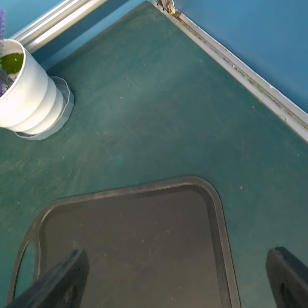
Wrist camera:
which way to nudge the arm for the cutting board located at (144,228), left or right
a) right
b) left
b
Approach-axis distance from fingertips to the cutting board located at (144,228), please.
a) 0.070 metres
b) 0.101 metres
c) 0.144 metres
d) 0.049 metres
c
